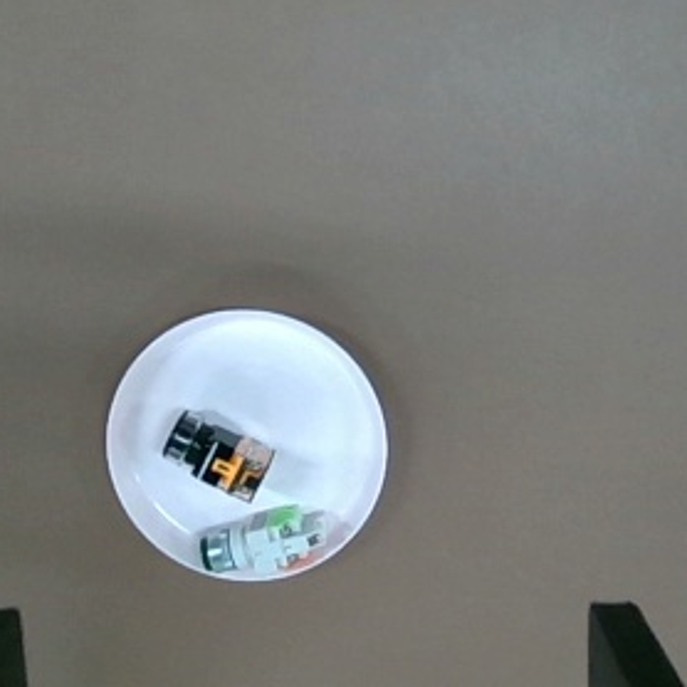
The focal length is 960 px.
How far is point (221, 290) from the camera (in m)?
0.629
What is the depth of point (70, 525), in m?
0.653
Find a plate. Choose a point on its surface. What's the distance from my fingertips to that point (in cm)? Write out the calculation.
Where the fingertips would meet: at (306, 624), depth ≈ 16.4 cm
Plate: at (260, 371), depth ≈ 63.0 cm
Ahead = object depth − fingertip depth = 63.0 − 16.4 = 46.6 cm
Right of the fingertips ≈ -6.1 cm
Down from the fingertips ≈ 0.3 cm
Total distance = √(ahead² + right² + down²) = √(46.6² + (-6.1)² + 0.3²) = 47.0 cm
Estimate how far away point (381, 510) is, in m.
0.648
